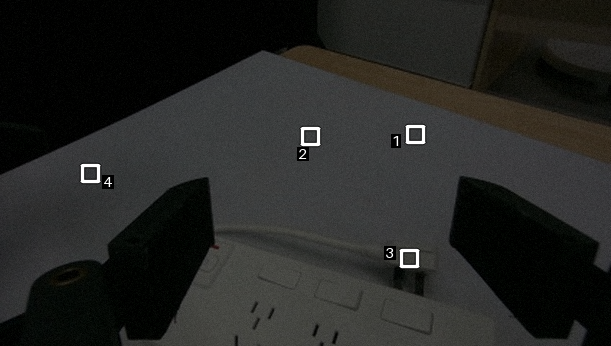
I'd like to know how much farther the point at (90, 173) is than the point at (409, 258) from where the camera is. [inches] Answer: 6.6 inches.
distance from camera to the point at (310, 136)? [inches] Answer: 14.9 inches.
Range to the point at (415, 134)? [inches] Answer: 14.0 inches.
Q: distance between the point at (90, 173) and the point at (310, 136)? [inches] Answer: 10.7 inches.
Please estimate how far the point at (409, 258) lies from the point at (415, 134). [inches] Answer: 7.3 inches.
